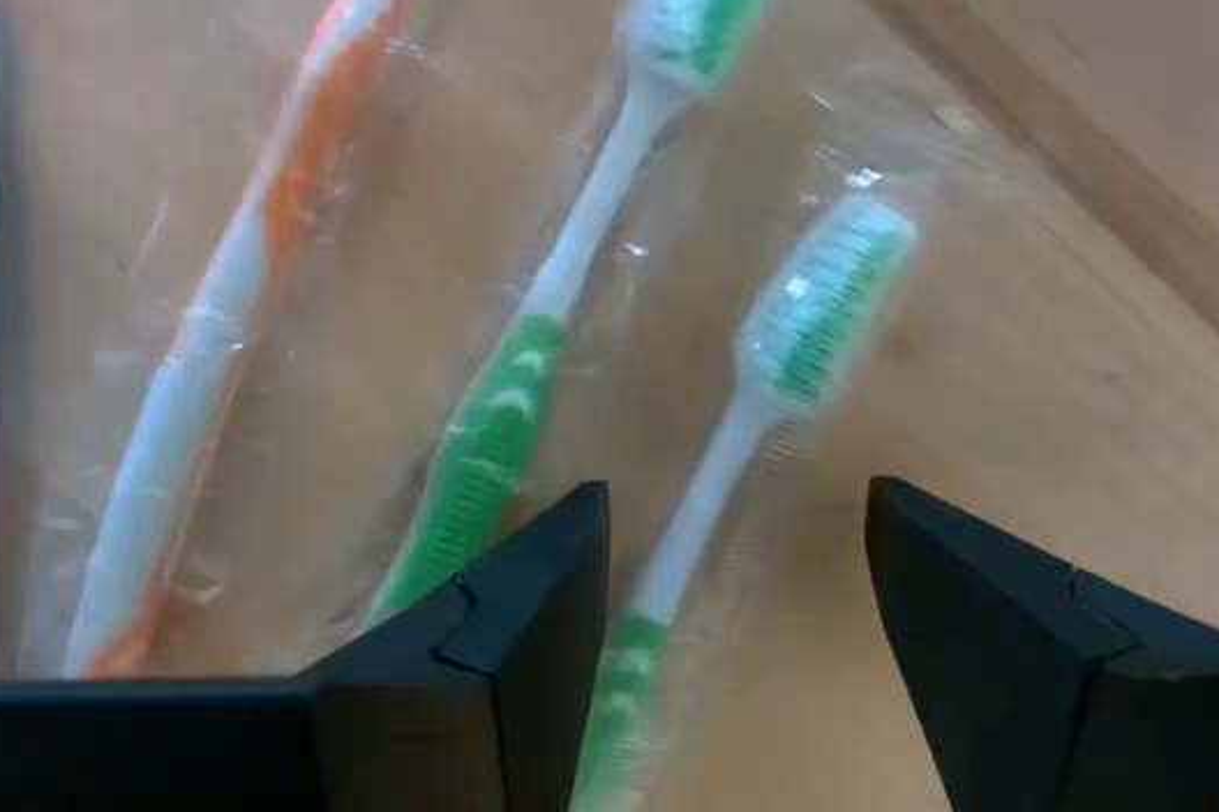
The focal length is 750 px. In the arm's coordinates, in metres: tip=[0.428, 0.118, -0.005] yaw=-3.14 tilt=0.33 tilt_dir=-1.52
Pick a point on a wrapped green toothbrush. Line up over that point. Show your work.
Wrapped green toothbrush: at (813, 328)
Spot straight below the gripper: (754, 516)
Gap right in the picture ≈ 0.008 m
Gap up in the picture ≈ 0.027 m
Picture right, in the arm's axes = (cos(yaw), sin(yaw)) = (cos(-3.14), sin(-3.14)) = (-1.000, -0.002)
Picture up, in the arm's axes = (-sin(yaw), cos(yaw)) = (0.002, -1.000)
Move = gap right × picture right + gap up × picture up = 0.008 × (-1.000, -0.002) + 0.027 × (0.002, -1.000) = (-0.008, -0.027) m
Goal = tip + move = (0.428, 0.118) + (-0.008, -0.027) = (0.420, 0.091) m
Distance to move = √((-0.008)² + (-0.027)²) = 0.028 m
Lined up before moving (within 0.02 m)? 0.028 ≥ 0.02, so no
